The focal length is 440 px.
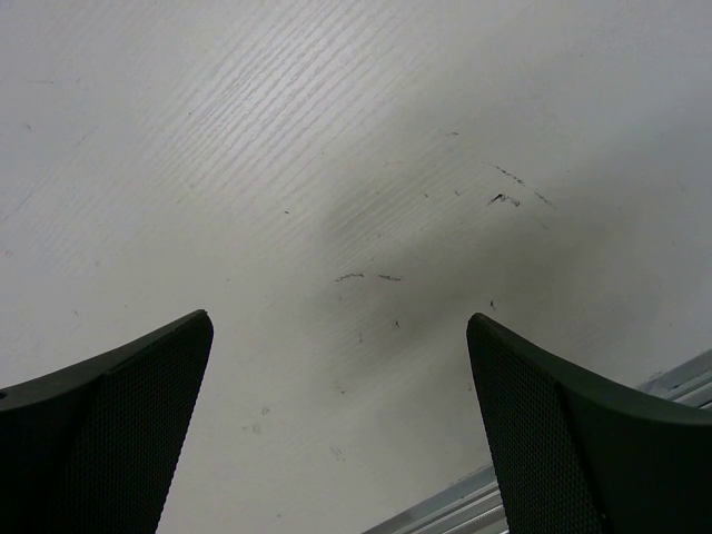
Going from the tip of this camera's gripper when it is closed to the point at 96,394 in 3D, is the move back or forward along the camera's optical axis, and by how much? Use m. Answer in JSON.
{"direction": "back", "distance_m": 0.065}

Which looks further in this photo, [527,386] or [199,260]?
[199,260]

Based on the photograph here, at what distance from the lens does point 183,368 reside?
0.417ft

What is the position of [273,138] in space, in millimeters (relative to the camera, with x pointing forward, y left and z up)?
(215, 41, 67)

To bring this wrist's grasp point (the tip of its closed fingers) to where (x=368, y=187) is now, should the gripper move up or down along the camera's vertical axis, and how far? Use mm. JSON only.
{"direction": "up", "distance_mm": 59}

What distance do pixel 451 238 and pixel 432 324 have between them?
4.7 centimetres

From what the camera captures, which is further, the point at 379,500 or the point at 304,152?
the point at 379,500

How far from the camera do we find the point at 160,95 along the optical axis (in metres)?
0.22

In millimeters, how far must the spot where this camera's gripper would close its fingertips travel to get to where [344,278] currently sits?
84

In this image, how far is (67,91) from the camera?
22.2 centimetres

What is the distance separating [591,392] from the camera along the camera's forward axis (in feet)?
0.27

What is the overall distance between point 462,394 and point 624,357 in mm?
86

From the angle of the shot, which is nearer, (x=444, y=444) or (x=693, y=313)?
(x=693, y=313)

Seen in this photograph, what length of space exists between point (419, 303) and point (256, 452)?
0.14 m

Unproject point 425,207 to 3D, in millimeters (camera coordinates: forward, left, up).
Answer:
(215, -34, 33)

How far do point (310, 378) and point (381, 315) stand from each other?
58 millimetres

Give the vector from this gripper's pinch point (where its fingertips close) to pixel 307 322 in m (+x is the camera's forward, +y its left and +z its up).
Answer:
(0.093, 0.021, -0.010)

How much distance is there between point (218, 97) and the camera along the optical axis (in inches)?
8.39

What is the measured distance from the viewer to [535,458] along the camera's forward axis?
94mm

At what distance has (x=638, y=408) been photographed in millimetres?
71

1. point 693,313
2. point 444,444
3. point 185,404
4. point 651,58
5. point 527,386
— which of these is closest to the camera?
point 527,386

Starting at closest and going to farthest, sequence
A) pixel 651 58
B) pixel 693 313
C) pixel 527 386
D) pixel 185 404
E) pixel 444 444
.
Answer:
pixel 527 386 → pixel 185 404 → pixel 651 58 → pixel 693 313 → pixel 444 444

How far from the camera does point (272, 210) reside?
22.6 cm

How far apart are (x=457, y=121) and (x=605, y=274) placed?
104 mm

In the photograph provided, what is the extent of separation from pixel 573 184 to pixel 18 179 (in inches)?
11.53

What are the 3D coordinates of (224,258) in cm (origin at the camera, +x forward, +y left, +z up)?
(23.8, 7.2, 0.8)

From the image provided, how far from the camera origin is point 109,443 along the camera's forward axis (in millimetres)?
90
